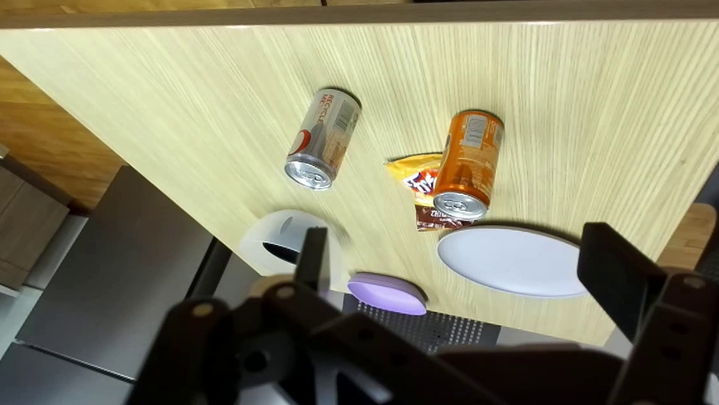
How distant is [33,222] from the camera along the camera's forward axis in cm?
344.8

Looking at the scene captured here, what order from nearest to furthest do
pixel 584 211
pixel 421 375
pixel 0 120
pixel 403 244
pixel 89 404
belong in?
pixel 421 375 < pixel 584 211 < pixel 403 244 < pixel 89 404 < pixel 0 120

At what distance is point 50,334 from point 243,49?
7.072ft

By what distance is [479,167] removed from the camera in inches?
17.43

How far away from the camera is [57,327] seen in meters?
2.10

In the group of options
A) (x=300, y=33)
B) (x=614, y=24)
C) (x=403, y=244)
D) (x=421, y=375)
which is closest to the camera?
(x=421, y=375)

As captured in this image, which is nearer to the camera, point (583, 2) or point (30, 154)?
point (583, 2)

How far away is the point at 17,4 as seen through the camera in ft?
5.28

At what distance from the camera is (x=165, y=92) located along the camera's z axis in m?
0.61

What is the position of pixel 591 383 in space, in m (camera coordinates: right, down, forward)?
(0.043, 0.034, 0.088)

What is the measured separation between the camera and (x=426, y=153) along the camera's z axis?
1.822ft

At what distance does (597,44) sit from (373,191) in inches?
14.74

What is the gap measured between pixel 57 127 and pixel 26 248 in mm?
1516

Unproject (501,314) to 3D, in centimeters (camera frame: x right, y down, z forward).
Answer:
(31.3, 24.6, 103.3)

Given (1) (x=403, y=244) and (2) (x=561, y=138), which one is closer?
(2) (x=561, y=138)

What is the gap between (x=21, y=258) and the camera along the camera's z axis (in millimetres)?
3455

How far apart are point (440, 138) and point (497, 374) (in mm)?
449

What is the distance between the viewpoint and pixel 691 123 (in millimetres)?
399

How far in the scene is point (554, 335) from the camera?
1054 mm

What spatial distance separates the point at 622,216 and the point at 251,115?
0.47 metres

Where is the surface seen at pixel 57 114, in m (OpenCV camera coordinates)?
(-1.476, -0.432, 2.315)

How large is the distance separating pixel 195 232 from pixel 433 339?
1.22 metres

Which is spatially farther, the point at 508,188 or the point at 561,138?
the point at 508,188
